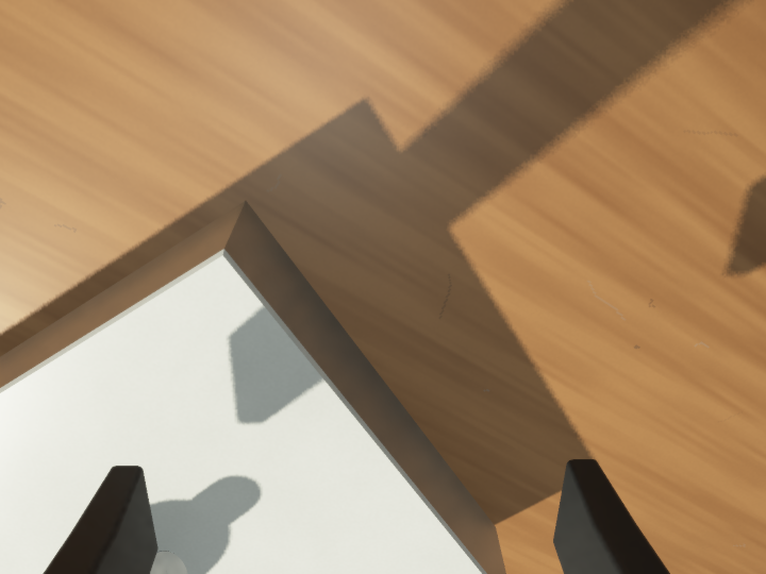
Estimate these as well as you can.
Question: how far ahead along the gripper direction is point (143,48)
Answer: 51 millimetres.

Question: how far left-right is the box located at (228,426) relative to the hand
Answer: Left 29 millimetres.

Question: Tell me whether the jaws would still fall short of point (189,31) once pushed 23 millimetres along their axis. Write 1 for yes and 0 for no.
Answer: 1

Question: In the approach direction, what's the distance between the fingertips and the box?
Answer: 21 millimetres.

